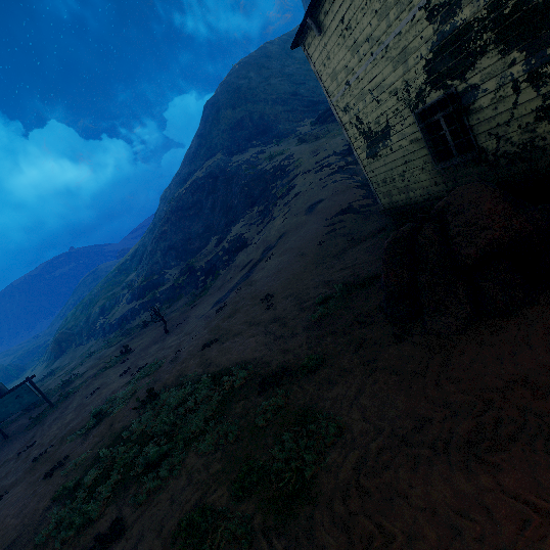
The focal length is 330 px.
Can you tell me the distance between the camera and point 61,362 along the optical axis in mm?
41873

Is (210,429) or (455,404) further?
(210,429)

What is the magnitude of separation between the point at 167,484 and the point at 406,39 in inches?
408

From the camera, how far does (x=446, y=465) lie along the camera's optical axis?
344 cm

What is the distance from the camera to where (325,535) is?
136 inches

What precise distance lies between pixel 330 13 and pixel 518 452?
10488 millimetres

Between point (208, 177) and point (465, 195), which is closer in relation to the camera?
point (465, 195)

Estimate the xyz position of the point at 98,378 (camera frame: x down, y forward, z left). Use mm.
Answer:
(6072, 18841, 10229)

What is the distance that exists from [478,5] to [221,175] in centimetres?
3292

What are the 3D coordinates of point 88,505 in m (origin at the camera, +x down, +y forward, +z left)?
(4.76, 6.53, 3.84)

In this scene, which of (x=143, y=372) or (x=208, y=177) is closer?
(x=143, y=372)

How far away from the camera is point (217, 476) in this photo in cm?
537

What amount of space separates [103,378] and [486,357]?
62.0ft

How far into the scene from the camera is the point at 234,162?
38017mm

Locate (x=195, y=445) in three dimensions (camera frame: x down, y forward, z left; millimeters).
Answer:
(3579, 6675, 1659)

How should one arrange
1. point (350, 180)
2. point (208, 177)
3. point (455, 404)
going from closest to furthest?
point (455, 404) → point (350, 180) → point (208, 177)

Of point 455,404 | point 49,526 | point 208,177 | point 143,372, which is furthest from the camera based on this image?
point 208,177

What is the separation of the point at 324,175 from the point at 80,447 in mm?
20679

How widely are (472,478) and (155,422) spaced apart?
772 centimetres

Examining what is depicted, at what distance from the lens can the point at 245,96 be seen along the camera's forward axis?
1882 inches

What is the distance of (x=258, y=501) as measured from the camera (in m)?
4.43

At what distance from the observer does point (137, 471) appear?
22.9 feet

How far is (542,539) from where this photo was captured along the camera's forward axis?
248 cm
